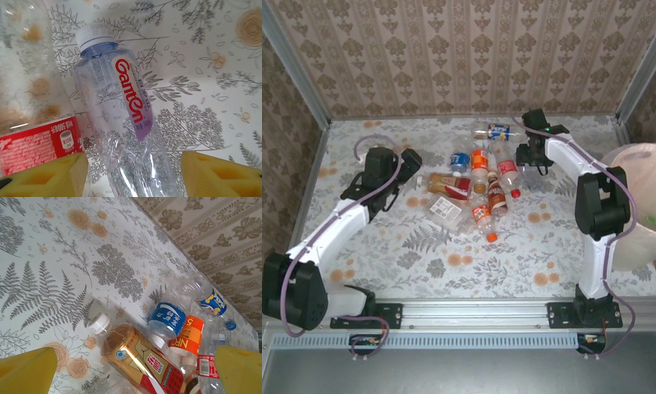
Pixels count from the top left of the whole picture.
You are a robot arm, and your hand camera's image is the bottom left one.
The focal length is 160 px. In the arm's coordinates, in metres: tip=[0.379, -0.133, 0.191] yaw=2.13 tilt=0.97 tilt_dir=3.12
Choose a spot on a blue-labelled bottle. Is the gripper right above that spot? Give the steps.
Blue-labelled bottle: at (165, 320)
Spot straight below the gripper: (59, 350)
Gap right in the picture: about 0.166 m
Gap up in the picture: about 0.051 m
Picture right, in the arm's axes = (cos(yaw), sin(yaw)) = (cos(2.13), sin(2.13)) = (-0.531, 0.848)
Picture up, in the arm's axes = (-sin(yaw), cos(yaw)) = (-0.848, -0.531)
Move = gap right * picture right + gap up * picture up = 0.166 * (-0.531, 0.848) + 0.051 * (-0.848, -0.531) = (-0.131, 0.114) m
New position = tip + move = (0.379, -0.133) + (-0.131, 0.114) = (0.248, -0.019) m
Length of the move = sqrt((-0.131)^2 + 0.114^2) = 0.174 m
Lined up (within 0.02 m)? 0.174 >= 0.02, so no
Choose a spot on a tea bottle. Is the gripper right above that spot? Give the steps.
Tea bottle: at (139, 358)
Spot straight below the gripper: (59, 350)
Gap right in the picture: about 0.094 m
Gap up in the picture: about -0.012 m
Picture right, in the arm's axes = (cos(yaw), sin(yaw)) = (cos(2.13), sin(2.13)) = (-0.531, 0.848)
Picture up, in the arm's axes = (-sin(yaw), cos(yaw)) = (-0.848, -0.531)
Move = gap right * picture right + gap up * picture up = 0.094 * (-0.531, 0.848) + (-0.012) * (-0.848, -0.531) = (-0.040, 0.086) m
New position = tip + move = (0.379, -0.133) + (-0.040, 0.086) = (0.339, -0.047) m
Length of the move = sqrt((-0.040)^2 + 0.086^2) = 0.095 m
Lined up (within 0.02 m)? 0.095 >= 0.02, so no
